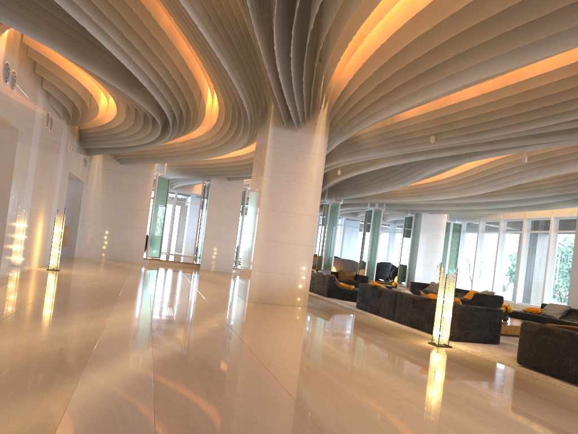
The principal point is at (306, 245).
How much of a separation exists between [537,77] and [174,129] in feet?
28.1

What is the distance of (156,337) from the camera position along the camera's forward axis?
535cm

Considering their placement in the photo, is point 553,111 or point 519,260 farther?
point 519,260

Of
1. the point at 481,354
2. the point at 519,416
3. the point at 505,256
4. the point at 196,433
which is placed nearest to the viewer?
the point at 196,433

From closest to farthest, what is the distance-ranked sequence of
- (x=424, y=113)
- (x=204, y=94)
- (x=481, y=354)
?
(x=481, y=354) → (x=424, y=113) → (x=204, y=94)

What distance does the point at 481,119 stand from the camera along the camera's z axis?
8.55m

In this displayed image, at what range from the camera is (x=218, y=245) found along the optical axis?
1925cm

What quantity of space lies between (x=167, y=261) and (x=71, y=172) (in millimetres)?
5381

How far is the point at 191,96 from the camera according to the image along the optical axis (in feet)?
33.7

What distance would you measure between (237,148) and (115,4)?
6641mm

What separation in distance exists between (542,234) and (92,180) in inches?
656

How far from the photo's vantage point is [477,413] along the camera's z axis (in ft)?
12.9

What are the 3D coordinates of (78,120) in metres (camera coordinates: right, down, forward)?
(-5.88, -3.23, 12.94)

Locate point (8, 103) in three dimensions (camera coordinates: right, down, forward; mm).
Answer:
(-4687, -2242, 7869)

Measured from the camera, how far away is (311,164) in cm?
1026

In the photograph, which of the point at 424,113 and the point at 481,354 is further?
the point at 424,113

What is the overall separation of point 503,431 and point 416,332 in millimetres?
4888

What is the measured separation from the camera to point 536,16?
195 inches

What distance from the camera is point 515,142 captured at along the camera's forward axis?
9153mm

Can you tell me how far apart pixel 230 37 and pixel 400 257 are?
17.6 metres

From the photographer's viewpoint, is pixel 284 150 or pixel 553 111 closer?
pixel 553 111

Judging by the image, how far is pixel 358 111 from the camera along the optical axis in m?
8.85

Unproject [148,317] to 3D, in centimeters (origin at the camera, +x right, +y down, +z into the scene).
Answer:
(-208, 94, 657)
